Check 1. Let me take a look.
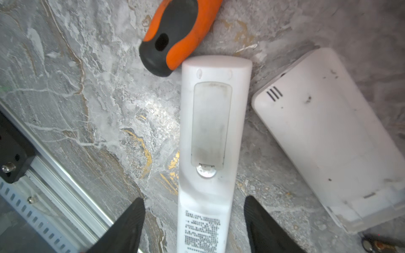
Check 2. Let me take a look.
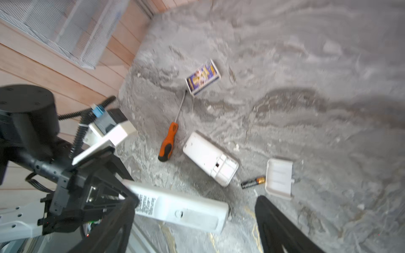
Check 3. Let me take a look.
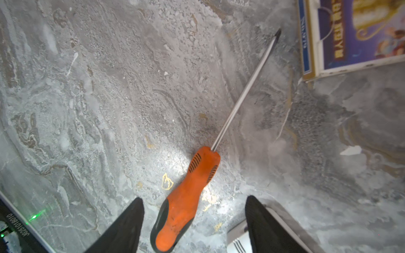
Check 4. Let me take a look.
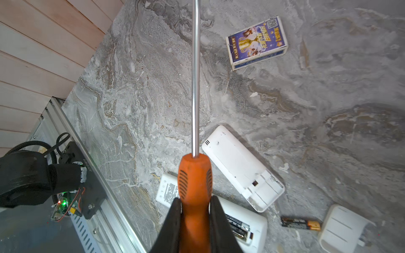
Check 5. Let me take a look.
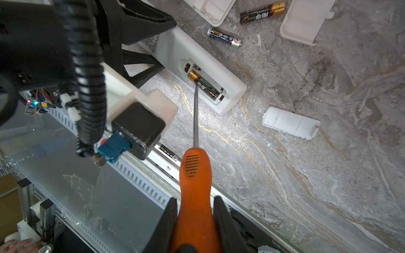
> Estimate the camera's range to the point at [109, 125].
10.2cm
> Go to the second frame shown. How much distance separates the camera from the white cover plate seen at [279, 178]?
24.0cm
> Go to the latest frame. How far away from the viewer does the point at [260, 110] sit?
18.7cm
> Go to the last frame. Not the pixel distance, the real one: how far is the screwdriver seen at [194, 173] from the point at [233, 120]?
13.4cm
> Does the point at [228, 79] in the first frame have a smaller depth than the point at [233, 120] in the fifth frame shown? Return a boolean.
True
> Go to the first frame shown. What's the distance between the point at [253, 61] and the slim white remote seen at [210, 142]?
6.5cm
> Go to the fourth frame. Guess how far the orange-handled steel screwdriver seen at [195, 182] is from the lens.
8.2cm
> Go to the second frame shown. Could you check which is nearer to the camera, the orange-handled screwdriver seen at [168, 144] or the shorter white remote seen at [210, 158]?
The shorter white remote
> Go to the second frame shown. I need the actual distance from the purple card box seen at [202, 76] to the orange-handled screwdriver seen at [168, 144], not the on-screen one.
19.1cm
